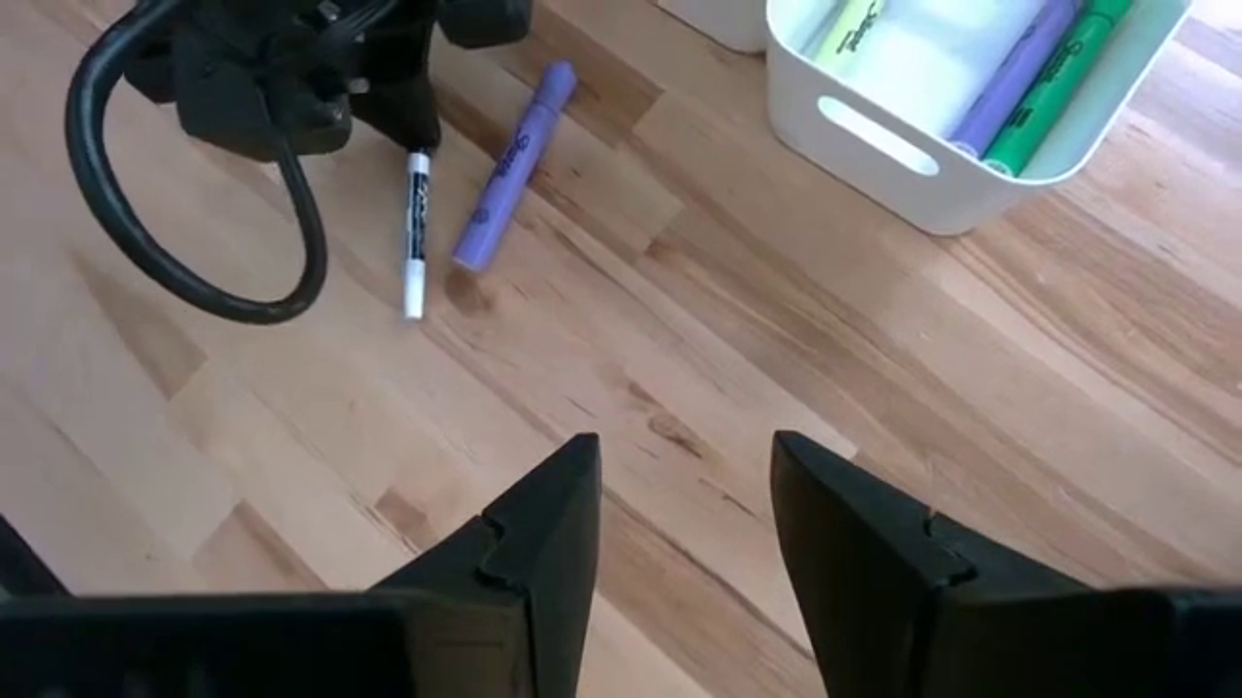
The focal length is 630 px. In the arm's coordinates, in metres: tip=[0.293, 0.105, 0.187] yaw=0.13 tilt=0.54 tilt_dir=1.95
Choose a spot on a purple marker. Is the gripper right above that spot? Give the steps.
Purple marker: pixel (515, 167)
Going straight down, the gripper lands at: (714, 458)
Gap right in the image ≈ -0.100 m
Gap up in the image ≈ 0.147 m
Image right, in the arm's axes = (cos(yaw), sin(yaw)) = (cos(0.13), sin(0.13)) = (0.992, 0.130)
Image up, in the arm's axes = (-sin(yaw), cos(yaw)) = (-0.130, 0.992)
Move = gap right · image right + gap up · image up = -0.100 · (0.992, 0.130) + 0.147 · (-0.130, 0.992) = (-0.118, 0.133) m
Target = tip + move = (0.293, 0.105) + (-0.118, 0.133) = (0.175, 0.238) m
Length of the move = √((-0.118)² + 0.133²) = 0.178 m
Lined up (within 0.02 m)? 0.178 ≥ 0.02, so no
